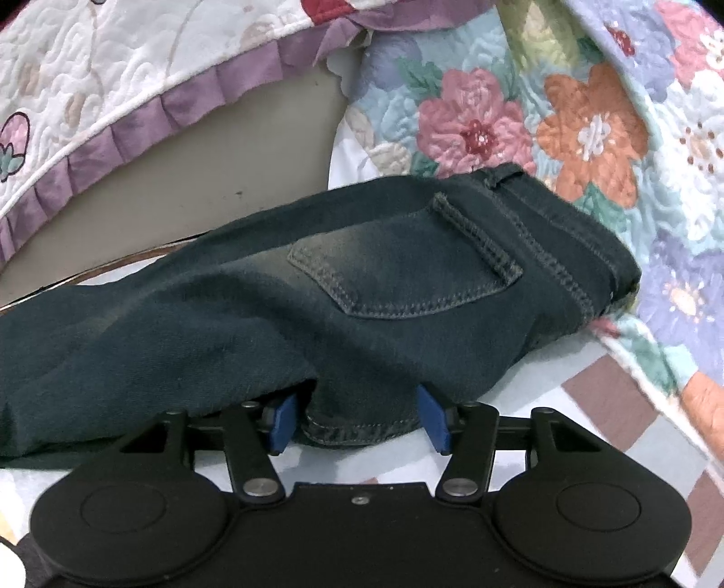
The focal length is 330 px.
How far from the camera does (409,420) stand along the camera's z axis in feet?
0.560

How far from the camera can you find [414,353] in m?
0.170

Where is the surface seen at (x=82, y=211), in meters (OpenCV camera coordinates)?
(-0.308, -0.112, 0.263)

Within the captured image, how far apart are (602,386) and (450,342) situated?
12.9 cm

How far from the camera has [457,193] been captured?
0.890 feet

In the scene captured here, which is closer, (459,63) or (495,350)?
(495,350)

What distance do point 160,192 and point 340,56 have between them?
0.242 m

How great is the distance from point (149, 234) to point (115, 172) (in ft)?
0.289

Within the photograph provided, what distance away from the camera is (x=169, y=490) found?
50 millimetres

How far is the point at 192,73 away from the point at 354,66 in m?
0.169

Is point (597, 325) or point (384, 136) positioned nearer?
point (597, 325)

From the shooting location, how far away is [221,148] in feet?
0.995

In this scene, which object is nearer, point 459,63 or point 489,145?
point 459,63

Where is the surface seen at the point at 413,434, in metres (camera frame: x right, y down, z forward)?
(0.029, 0.067, 0.174)

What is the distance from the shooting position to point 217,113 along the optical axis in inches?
10.72

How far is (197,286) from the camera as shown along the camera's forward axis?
0.504 ft

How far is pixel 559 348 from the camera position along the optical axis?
0.716 feet

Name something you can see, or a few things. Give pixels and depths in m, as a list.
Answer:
- floral quilt [542,117]: 0.320 m
- checked cloth [602,403]: 0.178 m
